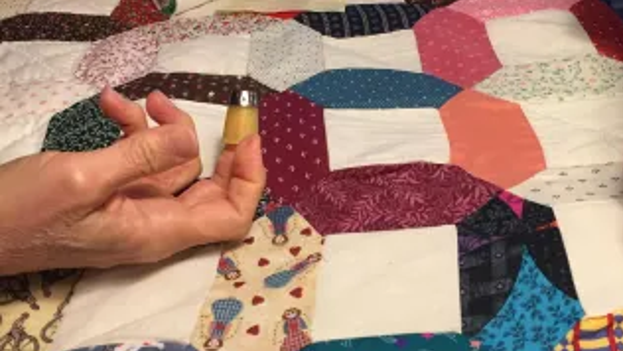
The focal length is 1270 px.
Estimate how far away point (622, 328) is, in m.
0.72
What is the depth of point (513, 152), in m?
0.82
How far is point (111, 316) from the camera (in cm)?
74.2
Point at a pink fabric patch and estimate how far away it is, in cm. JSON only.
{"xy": [393, 198], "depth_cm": 79.4}
